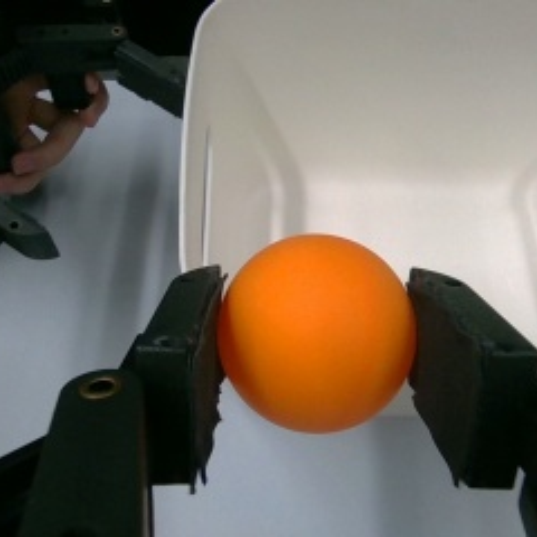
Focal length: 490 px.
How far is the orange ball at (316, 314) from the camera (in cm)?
9.1
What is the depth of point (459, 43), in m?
0.261
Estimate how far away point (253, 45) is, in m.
0.251
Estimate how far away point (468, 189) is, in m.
0.354
